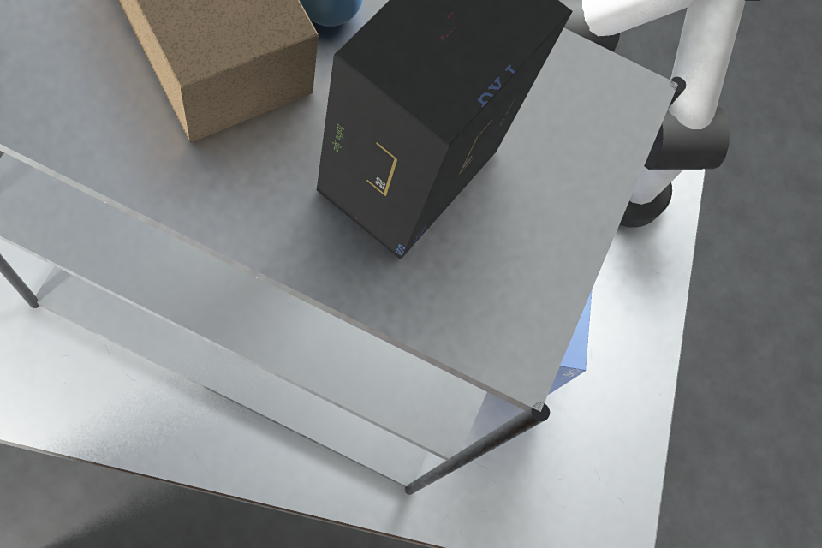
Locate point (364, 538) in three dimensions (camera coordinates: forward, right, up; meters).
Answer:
(1.679, -0.083, -0.467)

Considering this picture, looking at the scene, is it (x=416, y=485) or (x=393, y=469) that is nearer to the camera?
(x=416, y=485)

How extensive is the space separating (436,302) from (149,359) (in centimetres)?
57.7

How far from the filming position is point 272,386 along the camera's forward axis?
3.445 feet

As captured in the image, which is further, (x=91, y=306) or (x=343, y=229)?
(x=91, y=306)

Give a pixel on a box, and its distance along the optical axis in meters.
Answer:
(426,105), 0.418 meters

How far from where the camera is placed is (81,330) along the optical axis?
1.051 m

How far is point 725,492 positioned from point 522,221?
139.9cm

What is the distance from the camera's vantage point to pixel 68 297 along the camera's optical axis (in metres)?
1.047

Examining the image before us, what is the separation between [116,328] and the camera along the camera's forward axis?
3.427 feet

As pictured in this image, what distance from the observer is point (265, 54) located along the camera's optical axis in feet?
1.689

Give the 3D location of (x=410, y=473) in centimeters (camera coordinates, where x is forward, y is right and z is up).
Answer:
(104.3, 0.0, -22.0)

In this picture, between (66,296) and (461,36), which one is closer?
(461,36)

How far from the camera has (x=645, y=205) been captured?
1.159m

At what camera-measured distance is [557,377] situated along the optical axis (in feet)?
3.277

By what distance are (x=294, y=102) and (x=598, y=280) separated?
0.658m

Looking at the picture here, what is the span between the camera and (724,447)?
5.989ft

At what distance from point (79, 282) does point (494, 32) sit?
75.0cm
